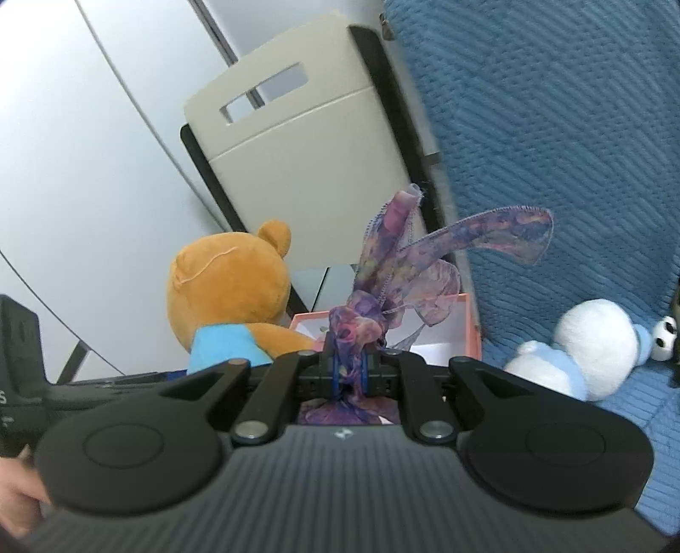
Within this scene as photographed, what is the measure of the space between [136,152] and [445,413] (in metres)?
0.572

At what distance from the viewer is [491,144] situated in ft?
0.916

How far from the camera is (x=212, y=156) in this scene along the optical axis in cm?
43.0

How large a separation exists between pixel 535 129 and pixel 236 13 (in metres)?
1.687

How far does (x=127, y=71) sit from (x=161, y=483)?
0.640m

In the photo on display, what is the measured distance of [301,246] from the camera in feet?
1.589

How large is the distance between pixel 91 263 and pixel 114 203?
0.102 metres

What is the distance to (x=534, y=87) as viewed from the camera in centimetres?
22.9

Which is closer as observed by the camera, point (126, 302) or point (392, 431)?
point (392, 431)

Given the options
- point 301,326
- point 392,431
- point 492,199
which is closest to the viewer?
point 392,431

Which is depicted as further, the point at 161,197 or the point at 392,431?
the point at 161,197

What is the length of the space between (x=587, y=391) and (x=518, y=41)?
1.251ft

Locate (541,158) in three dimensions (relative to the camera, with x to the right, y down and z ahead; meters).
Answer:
(0.204, -0.105, 0.269)

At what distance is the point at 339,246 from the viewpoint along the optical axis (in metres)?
0.457

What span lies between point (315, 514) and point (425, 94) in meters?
0.317

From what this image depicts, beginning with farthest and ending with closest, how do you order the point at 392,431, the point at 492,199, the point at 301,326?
the point at 301,326 → the point at 492,199 → the point at 392,431

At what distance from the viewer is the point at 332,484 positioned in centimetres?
4.1

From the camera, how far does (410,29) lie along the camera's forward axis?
0.760 feet

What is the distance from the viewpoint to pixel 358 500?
0.038 metres

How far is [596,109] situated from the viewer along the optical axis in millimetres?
212

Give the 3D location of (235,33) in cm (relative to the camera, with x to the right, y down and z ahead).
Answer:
(-58.1, -121.1, 130.3)

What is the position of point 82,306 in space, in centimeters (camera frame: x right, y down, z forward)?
(-37.5, 6.6, 33.5)

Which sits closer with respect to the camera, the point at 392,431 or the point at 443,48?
the point at 392,431
